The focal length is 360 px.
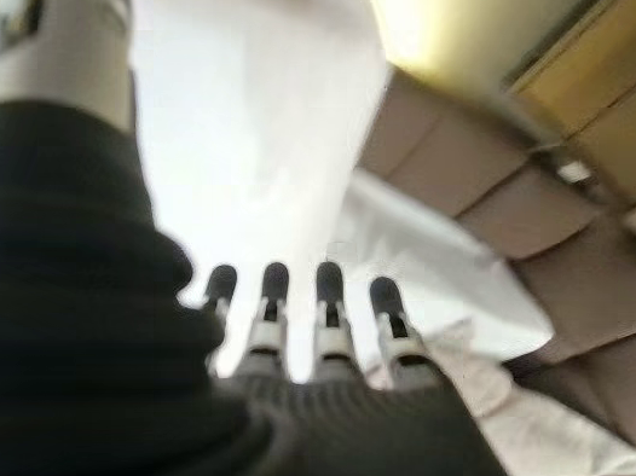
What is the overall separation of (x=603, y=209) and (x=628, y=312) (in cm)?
17.3

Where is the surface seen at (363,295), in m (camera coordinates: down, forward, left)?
(0.078, 0.498, -0.060)

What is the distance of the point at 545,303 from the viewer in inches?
27.75

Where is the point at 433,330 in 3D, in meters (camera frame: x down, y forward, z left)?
(0.150, 0.607, -0.184)

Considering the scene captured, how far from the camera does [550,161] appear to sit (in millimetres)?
615

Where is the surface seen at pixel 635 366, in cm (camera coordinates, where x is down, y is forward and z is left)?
(21.0, 64.0, -51.3)

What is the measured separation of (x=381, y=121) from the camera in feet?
1.658

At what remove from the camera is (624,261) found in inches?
25.93

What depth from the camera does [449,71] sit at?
62.9 centimetres

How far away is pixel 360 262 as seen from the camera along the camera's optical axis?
482mm

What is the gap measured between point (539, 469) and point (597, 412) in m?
0.138

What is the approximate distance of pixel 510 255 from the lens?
71.4cm

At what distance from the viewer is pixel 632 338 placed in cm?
64.4

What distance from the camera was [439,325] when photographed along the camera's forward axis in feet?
1.972
